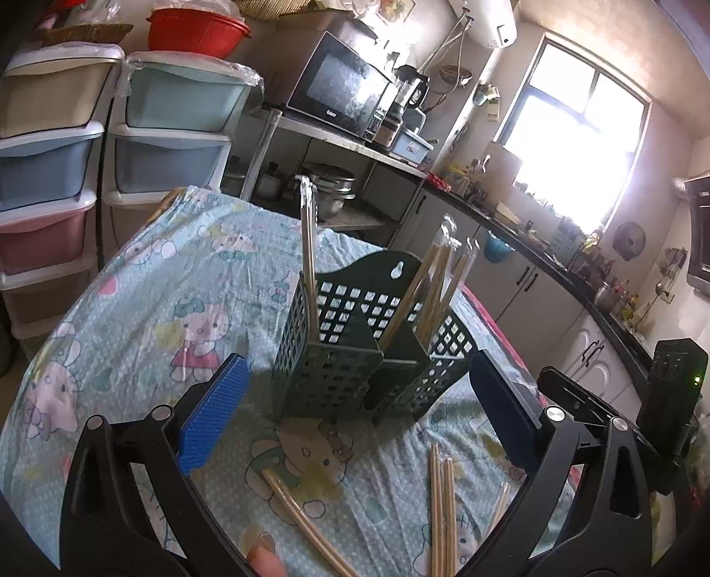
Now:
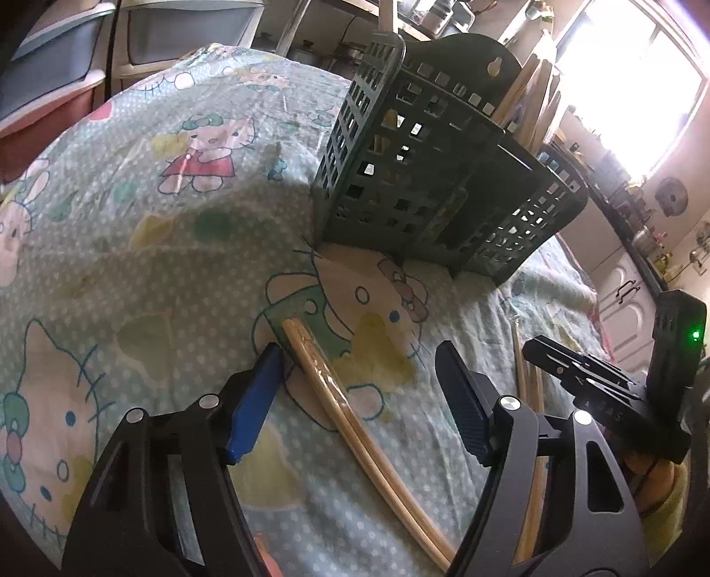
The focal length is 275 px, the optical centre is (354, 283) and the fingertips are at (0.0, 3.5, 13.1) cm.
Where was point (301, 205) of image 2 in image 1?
[266, 388]
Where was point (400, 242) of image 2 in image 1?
[332, 412]
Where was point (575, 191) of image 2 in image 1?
[465, 354]
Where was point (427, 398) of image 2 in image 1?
[354, 504]
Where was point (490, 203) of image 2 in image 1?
[390, 384]
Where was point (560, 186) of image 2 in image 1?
[444, 361]
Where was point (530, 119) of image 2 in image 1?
[428, 304]
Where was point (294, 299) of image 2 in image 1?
[266, 455]
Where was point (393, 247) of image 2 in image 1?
[328, 415]
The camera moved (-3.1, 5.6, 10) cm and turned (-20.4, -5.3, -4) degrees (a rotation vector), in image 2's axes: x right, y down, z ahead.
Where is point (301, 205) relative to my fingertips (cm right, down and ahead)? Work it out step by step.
Same point in image 1: (266, 388)
Lens distortion: too large to triangulate
Estimated depth ≈ 16.4 cm
Right of the camera ≈ -3.3 cm
Down from the camera ≈ -4.8 cm
From the fingertips = (right, down, depth) - fingertips = (-3.3, -4.8, 16.4) - (0.0, 3.5, 13.1) = (-3.3, -8.3, 3.3) cm
Between the fingers? no
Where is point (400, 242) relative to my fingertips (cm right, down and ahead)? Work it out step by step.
Same point in image 1: (332, 412)
Lens distortion: too large to triangulate
Estimated depth ≈ 16.6 cm
Right of the camera = (x - centre x) × depth / focal length = (400 - 354) × 16.6 / 275 = 2.8 cm
Down from the camera = (y - centre y) × depth / focal length = (242 - 283) × 16.6 / 275 = -2.5 cm
From the fingertips = (right, down, depth) - fingertips = (2.8, -2.5, 16.6) - (0.0, 3.5, 13.1) = (2.8, -6.0, 3.5) cm
Between the fingers? no
